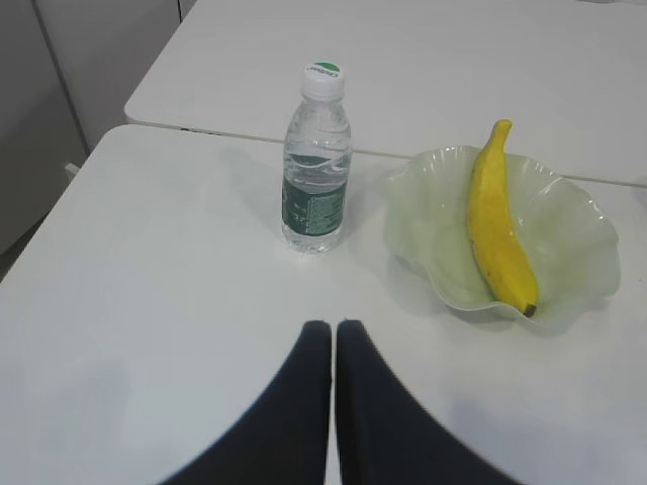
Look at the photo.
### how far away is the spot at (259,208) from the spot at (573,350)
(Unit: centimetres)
approx 31.5 centimetres

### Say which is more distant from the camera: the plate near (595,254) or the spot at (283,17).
The spot at (283,17) sits farther back.

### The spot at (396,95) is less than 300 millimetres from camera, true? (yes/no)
No.

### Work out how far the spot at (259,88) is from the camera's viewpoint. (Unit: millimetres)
About 676 millimetres from the camera.

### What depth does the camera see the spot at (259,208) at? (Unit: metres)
Close to 0.510 metres.

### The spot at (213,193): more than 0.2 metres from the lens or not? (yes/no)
Yes.

